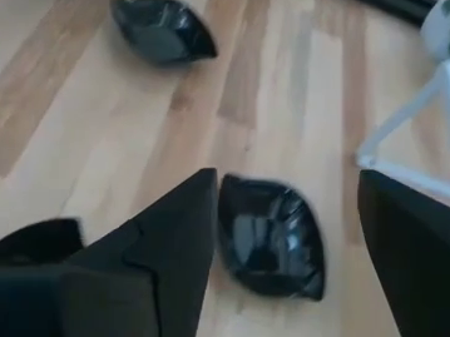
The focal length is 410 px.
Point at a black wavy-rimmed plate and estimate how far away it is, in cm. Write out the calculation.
Location: (272, 236)
Edge pixels: (266, 294), (277, 182)
Size in pixels = √((277 − 266)² + (294 − 182)²) = 113 px
Actual size ≈ 8.4 cm
Distance from the camera = focal length × actual size / size in pixels = 410 × 8.4 / 113 = 30.5 cm
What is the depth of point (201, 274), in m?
0.09
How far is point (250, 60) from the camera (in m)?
0.44
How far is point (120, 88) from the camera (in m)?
0.36
